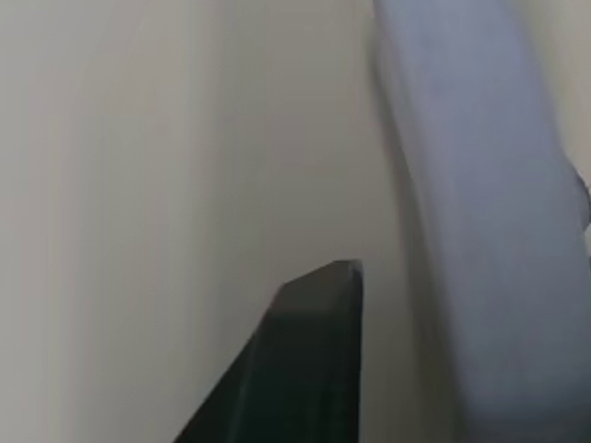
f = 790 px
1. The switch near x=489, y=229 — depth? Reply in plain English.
From the lens, the switch near x=489, y=229 is about 8.2 cm away.
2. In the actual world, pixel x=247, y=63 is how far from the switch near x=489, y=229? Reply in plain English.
A straight line from pixel x=247, y=63 to the switch near x=489, y=229 would be 5.8 cm long.
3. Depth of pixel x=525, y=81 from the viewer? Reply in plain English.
Relative to the camera, pixel x=525, y=81 sits at a depth of 8.8 cm.
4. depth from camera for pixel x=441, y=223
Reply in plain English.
Pixel x=441, y=223 has a depth from the camera of 9.7 cm.
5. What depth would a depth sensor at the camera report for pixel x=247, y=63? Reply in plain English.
Looking through the camera, pixel x=247, y=63 is about 12.6 cm away.
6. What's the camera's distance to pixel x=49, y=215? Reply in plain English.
The camera is separated from pixel x=49, y=215 by 13.2 cm.
